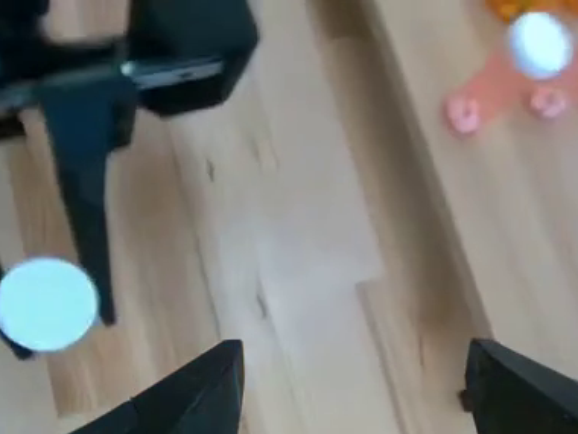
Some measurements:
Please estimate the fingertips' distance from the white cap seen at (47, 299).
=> 9.2 centimetres, roughly.
